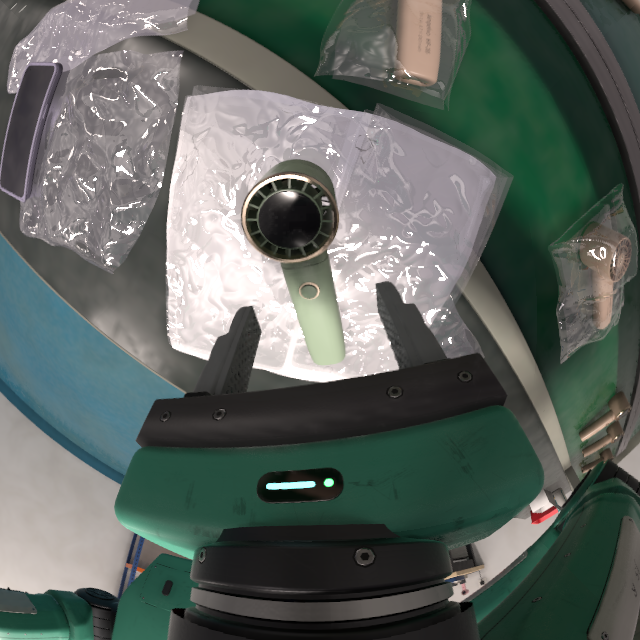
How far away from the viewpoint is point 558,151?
157 mm

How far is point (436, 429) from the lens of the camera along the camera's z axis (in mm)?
57

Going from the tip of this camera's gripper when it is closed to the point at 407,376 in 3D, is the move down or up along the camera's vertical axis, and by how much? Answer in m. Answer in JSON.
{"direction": "down", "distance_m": 0.023}

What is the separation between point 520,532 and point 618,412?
86.01 inches

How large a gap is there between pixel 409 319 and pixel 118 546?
3.173m

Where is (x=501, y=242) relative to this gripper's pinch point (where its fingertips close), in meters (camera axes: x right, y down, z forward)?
(0.169, -0.064, 0.044)

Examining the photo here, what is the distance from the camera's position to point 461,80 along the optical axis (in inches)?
5.43

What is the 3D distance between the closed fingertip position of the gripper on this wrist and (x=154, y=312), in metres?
0.178

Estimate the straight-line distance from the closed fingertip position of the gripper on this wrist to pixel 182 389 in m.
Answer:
0.226

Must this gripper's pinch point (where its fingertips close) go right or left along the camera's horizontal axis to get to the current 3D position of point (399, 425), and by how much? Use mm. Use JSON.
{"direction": "right", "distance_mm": 22}

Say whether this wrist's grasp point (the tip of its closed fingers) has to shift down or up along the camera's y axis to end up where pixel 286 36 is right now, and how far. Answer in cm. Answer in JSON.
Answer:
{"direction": "up", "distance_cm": 19.9}

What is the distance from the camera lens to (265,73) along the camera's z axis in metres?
0.133

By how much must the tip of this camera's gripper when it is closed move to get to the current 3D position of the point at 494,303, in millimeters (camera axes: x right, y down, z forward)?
(169, -9, 63)

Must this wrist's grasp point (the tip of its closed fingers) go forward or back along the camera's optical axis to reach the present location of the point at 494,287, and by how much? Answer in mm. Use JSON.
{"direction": "forward", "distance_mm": 55}

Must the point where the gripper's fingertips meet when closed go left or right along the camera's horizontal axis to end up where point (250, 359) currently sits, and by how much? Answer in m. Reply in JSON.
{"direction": "left", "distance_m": 0.034}

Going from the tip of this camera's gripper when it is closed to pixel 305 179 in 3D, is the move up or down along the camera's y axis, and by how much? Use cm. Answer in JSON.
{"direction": "up", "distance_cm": 6.2}

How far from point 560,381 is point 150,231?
56.8 centimetres

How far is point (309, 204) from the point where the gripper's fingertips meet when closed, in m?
0.061

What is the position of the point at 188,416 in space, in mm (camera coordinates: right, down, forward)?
(-41, 30, 75)

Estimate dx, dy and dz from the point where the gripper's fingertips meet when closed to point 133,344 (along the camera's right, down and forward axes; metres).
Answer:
(-0.206, 0.034, 0.095)
